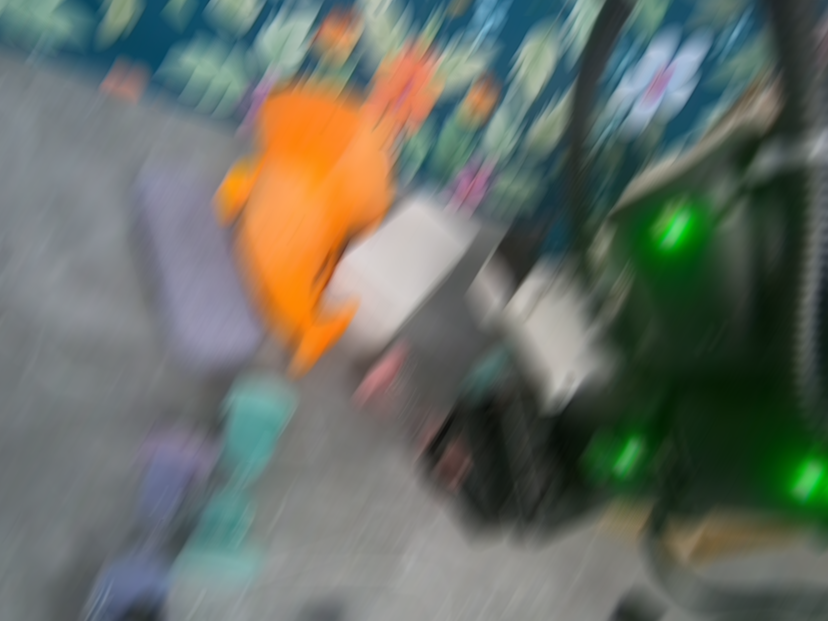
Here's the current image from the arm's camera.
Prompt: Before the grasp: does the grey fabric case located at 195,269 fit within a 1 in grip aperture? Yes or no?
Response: No.

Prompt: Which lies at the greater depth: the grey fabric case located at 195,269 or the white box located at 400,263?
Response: white box

